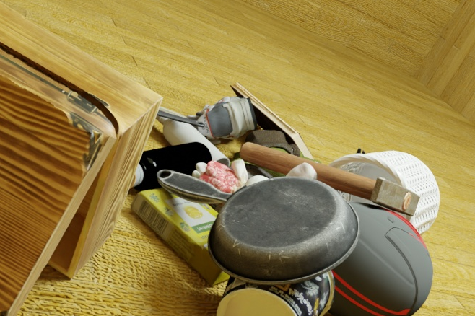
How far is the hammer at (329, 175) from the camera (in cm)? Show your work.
Edges: (242, 147), (416, 204)
Actual size across the line of sight ≈ 29.7 cm
Apparent size = √((416 - 242)² + (204 - 147)²) = 183 px
Focal length ≈ 660 px
Distance from the camera = focal length · actual size / apparent size = 660 · 29.7 / 183 = 107.1 cm
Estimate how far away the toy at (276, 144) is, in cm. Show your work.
Edges: (246, 134), (280, 175)
Actual size across the line of sight ≈ 10.3 cm
Apparent size = √((280 - 246)² + (175 - 134)²) = 53 px
Distance from the camera = focal length · actual size / apparent size = 660 · 10.3 / 53 = 128.3 cm
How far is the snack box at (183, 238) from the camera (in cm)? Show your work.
Edges: (139, 191), (228, 278)
Actual size across the line of sight ≈ 18.0 cm
Apparent size = √((228 - 139)² + (278 - 191)²) = 124 px
Distance from the camera = focal length · actual size / apparent size = 660 · 18.0 / 124 = 95.8 cm
